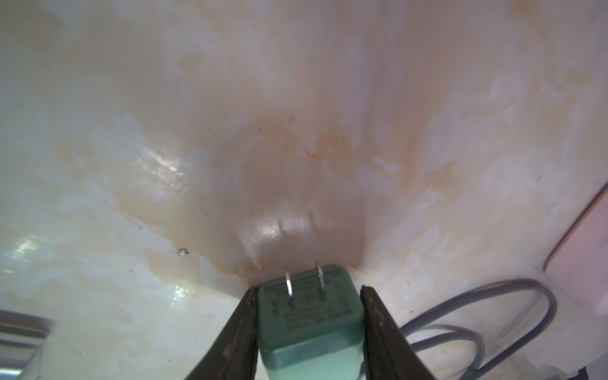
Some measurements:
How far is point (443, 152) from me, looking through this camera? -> approx. 8.3 cm
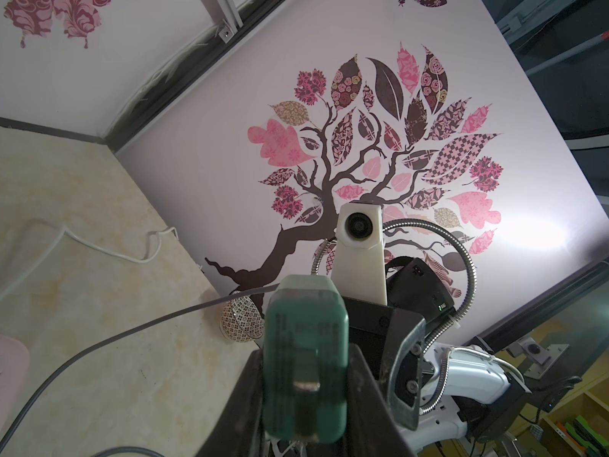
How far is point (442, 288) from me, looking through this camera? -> approx. 26.1 cm
